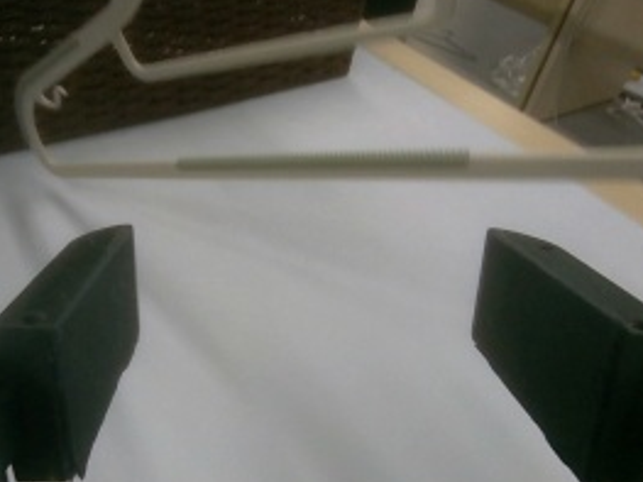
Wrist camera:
Operator: How much greater is the camera distance to the spot at pixel (468, 30) than to the spot at pixel (389, 468)?
A. 0.79 m
B. 0.49 m
C. 2.09 m
D. 1.29 m
Robot: C.
Operator: distance from camera to the spot at pixel (28, 52)?
A. 0.58 m
B. 0.34 m
C. 0.20 m
Robot: B.
Operator: Is the spot at pixel (375, 456) nearer the camera than the spot at pixel (353, 74), or is it the reverse?
A. the spot at pixel (353, 74)
B. the spot at pixel (375, 456)
Robot: B.
Operator: What's the z-distance of the spot at pixel (580, 45) from the camera?
A. 1.79 m
B. 1.14 m
C. 2.79 m
Robot: A.
